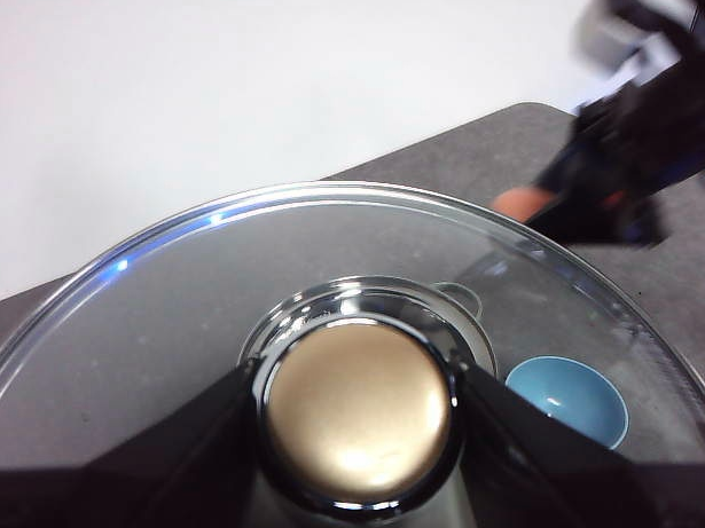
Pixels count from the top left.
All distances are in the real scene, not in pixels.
**Question:** Calculate the distance from pixel (75,171) to pixel (485,195). Tell me briefly.
**Answer:** About 646 mm apart.

**Question:** Measure how far pixel (13,132) and pixel (292,167) are from each other. Tell me briefly.
**Answer:** Just about 427 mm.

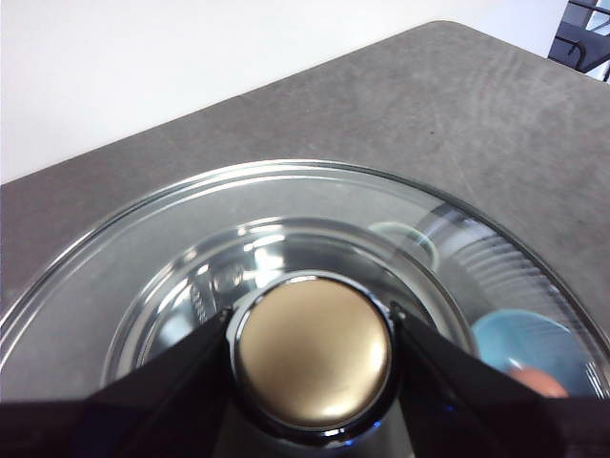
**Question:** Calculate the distance from pixel (152,63) to the lid at (144,268). Tell me briefly.
**Answer:** About 551 mm apart.

**Question:** Measure how far pixel (215,319) and pixel (413,351) are from each other. Tell me briefly.
**Answer:** Just about 52 mm.

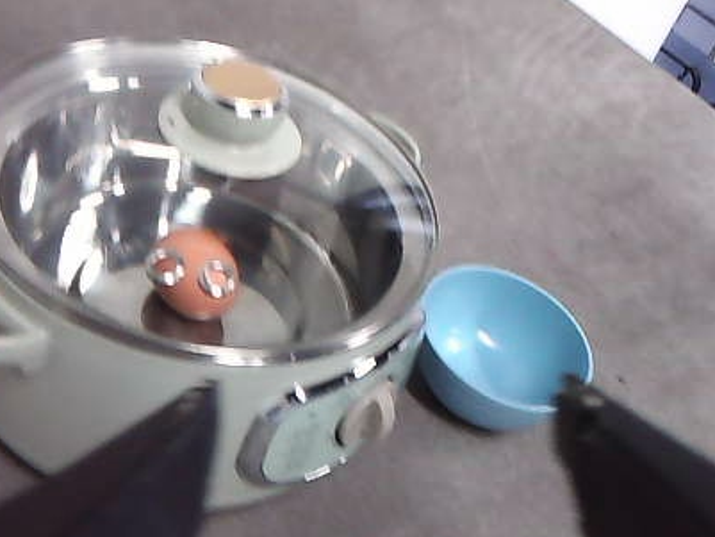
**Question:** Calculate the distance from pixel (327,512) to the egg at (193,273). Tell me briefly.
**Answer:** About 151 mm apart.

**Question:** Measure how far pixel (279,309) and pixel (633,241) are from each other. Tell me briefly.
**Answer:** Just about 378 mm.

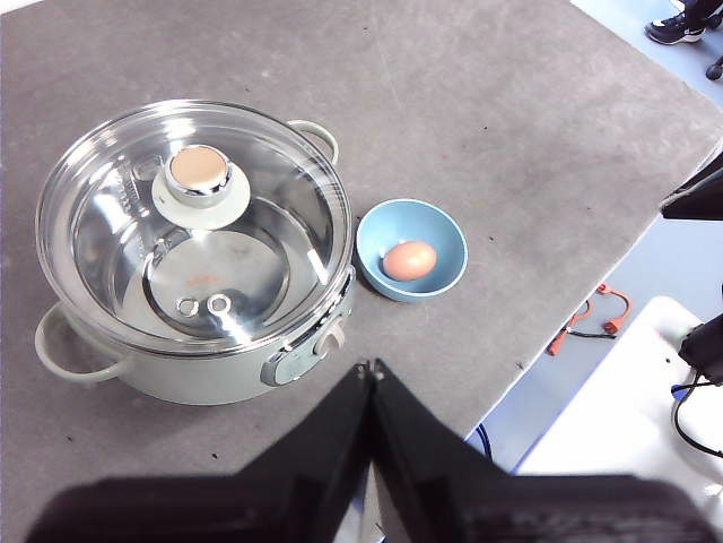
**Question:** Calculate the distance from pixel (271,85) to the lid at (194,221). Tell me briefly.
**Answer:** About 371 mm apart.

**Question:** Measure how far pixel (676,273) and pixel (583,256) are from each other. Tell me briefly.
**Answer:** Just about 1277 mm.

